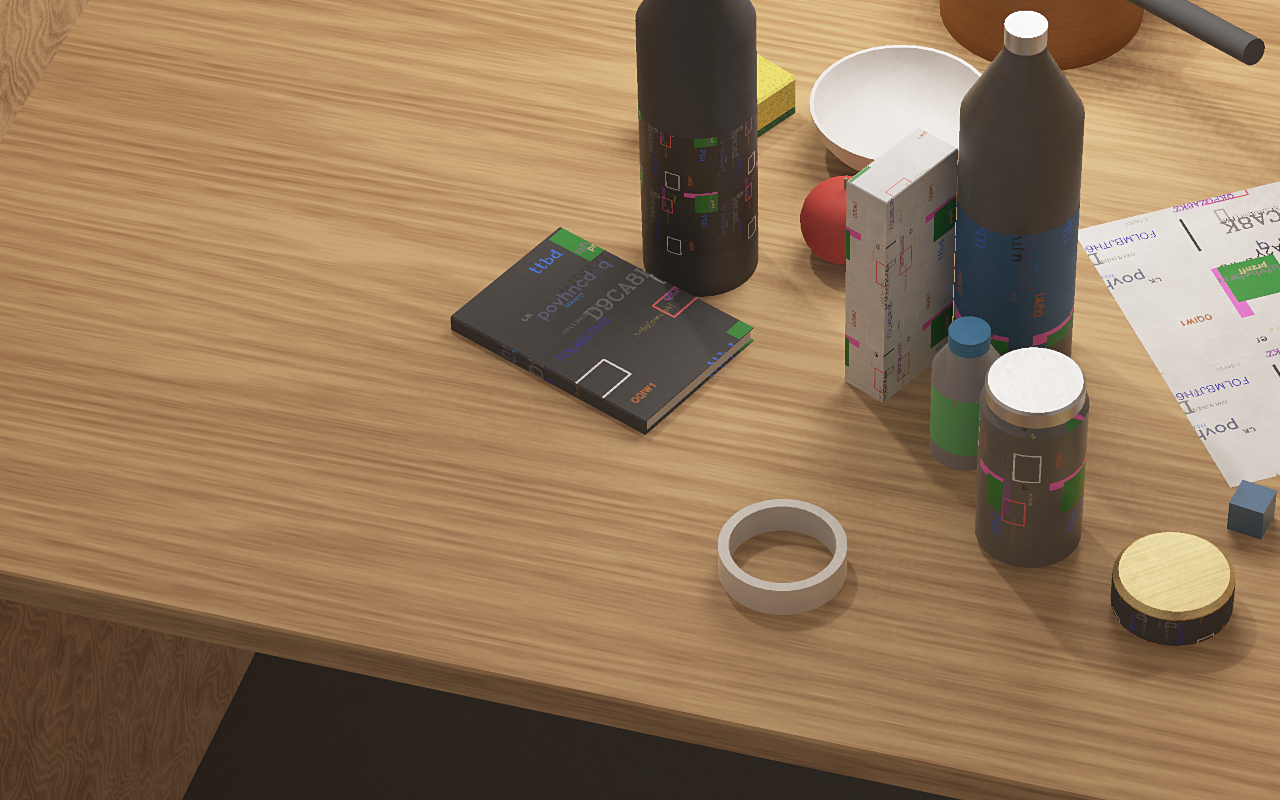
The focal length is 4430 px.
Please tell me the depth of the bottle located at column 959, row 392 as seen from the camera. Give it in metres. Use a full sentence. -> As far as I can tell, the bottle located at column 959, row 392 is 3.14 metres from the camera.
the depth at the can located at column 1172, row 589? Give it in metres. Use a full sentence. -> The distance from the camera to the can located at column 1172, row 589 is 3.05 metres.
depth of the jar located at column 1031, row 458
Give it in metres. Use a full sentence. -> The camera's distance to the jar located at column 1031, row 458 comes out to 3.04 metres.
